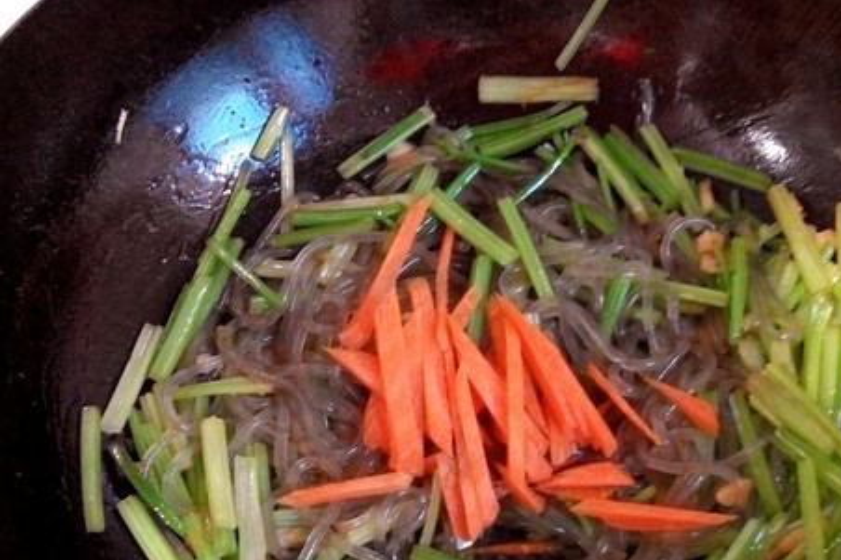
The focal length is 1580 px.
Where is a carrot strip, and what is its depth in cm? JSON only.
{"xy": [397, 387], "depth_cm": 44.3}
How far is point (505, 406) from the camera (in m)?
0.45
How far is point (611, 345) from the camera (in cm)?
46.9
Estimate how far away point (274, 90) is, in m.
0.48
